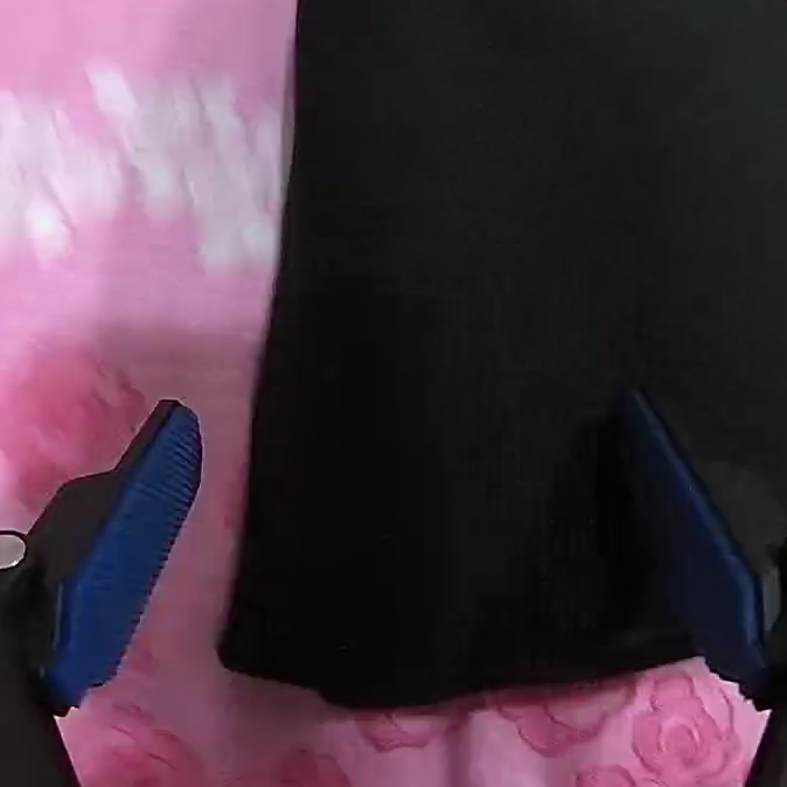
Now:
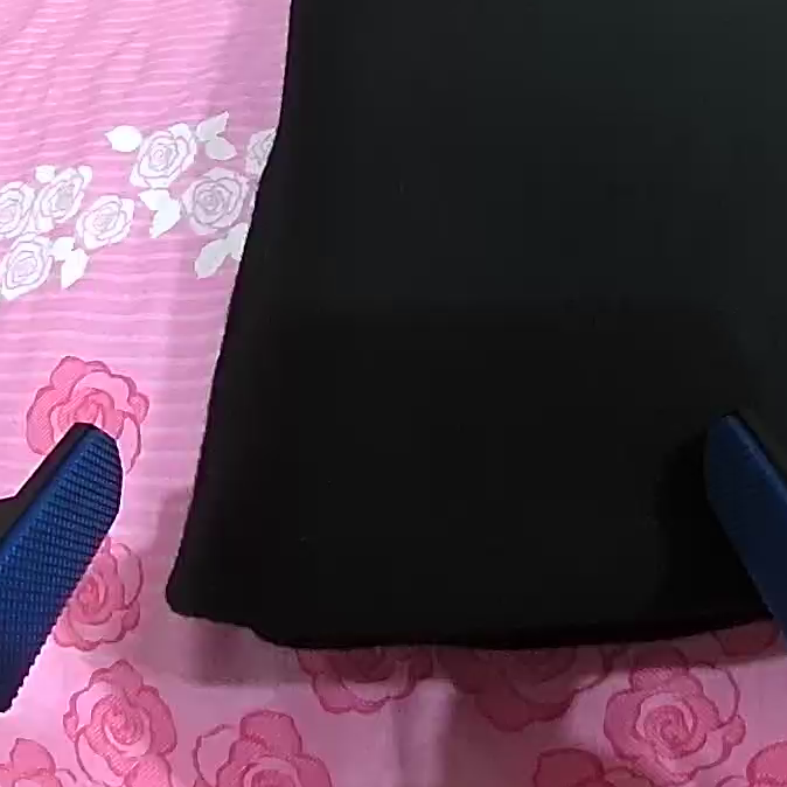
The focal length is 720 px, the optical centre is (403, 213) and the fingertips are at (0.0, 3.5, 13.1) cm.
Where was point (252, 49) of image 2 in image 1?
[252, 19]
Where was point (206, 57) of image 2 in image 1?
[200, 16]
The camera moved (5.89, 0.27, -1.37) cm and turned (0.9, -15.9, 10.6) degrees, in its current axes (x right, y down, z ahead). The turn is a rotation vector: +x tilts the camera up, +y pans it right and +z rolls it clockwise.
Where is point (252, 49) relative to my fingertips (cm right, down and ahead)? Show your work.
Same point in image 1: (252, 19)
Lens distortion: small
Corrected for the turn = (252, 19) rotated by (-0.9, 15.9, -10.6) degrees = (422, 48)
Parallax in x = 422 − 252 = 170 px
Pixels from centre = 422 − 403 = 19 px
Depth = (focal length × move right − pixels from centre × move ahead) ÷ parallax = (720 × 5.89 − 19 × (-1.37)) ÷ 170 = (4240.8 − (-26.03)) ÷ 170 = 4266.83 ÷ 170 = 25.1 cm
Right of the camera ≈ -5.4 cm
Down from the camera ≈ -5.9 cm
From the fingertips = (right, down, depth) − fingertips = (-5.4, -5.9, 25.1) − (0.0, 3.5, 13.1) = (-5.4, -9.4, 12.0) cm
Is that point where the fingertips would close? no
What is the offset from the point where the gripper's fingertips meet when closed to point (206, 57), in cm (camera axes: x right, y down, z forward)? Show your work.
Same point in image 1: (200, 16)
Lens distortion: small
Corrected for the turn = (200, 16) rotated by (-0.9, 15.9, -10.6) degrees = (374, 57)
Parallax in x = 374 − 206 = 168 px
Pixels from centre = 374 − 403 = -29 px
Depth = (focal length × move right − pixels from centre × move ahead) ÷ parallax = (720 × 5.89 − (-29) × (-1.37)) ÷ 168 = (4240.8 − 39.73) ÷ 168 = 4201.07 ÷ 168 = 25.0 cm
Right of the camera ≈ -7.2 cm
Down from the camera ≈ -5.6 cm
From the fingertips = (right, down, depth) − fingertips = (-7.2, -5.6, 25.0) − (0.0, 3.5, 13.1) = (-7.2, -9.1, 11.9) cm
Is that point where the fingertips would close? no
